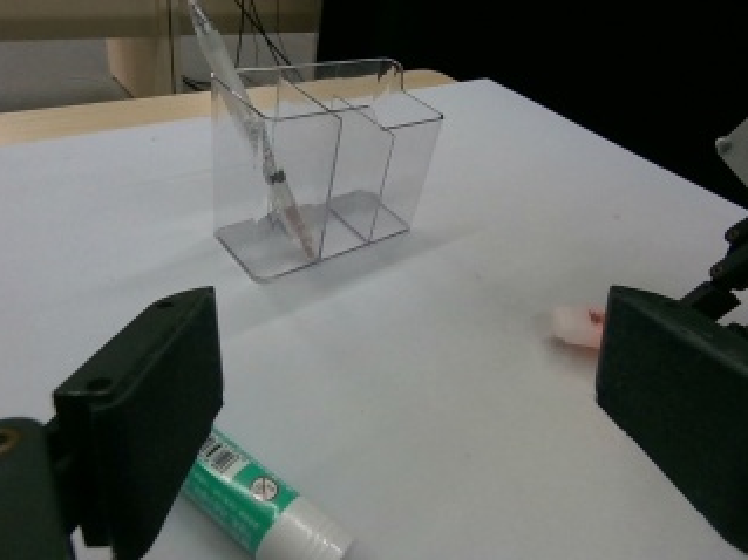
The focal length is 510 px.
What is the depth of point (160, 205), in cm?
33.3
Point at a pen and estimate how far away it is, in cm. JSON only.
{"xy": [249, 127], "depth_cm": 24.3}
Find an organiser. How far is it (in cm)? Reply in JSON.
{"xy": [406, 162], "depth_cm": 31.2}
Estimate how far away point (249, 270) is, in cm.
29.4
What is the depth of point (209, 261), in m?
0.301
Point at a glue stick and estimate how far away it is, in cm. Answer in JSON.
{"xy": [266, 502], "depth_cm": 17.4}
